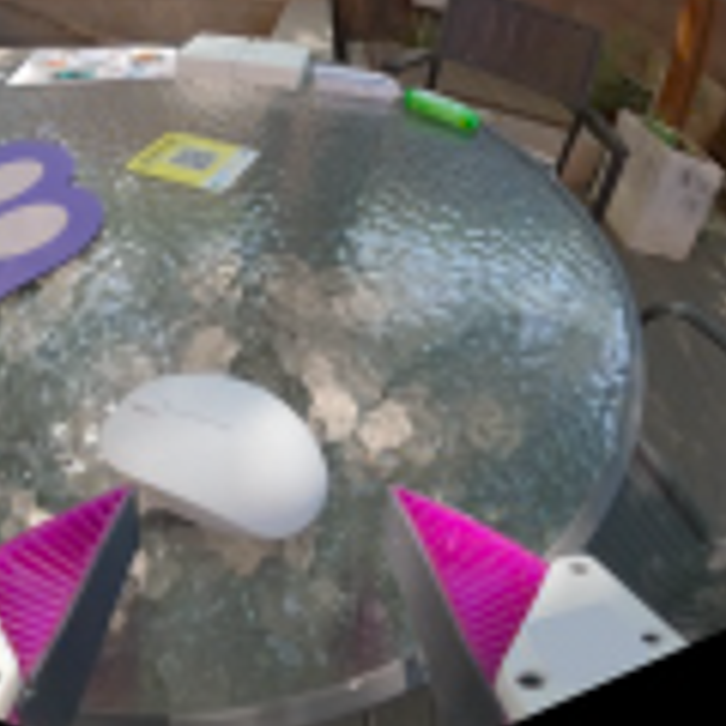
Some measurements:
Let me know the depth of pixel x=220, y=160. Looks like 40.4 cm.
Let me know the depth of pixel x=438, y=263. Looks like 37.0 cm.
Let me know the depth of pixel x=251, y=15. Looks like 264.8 cm.
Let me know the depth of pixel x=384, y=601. Looks like 20.0 cm.
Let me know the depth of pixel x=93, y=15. Looks like 250.0 cm.
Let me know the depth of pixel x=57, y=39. Looks like 255.8 cm.
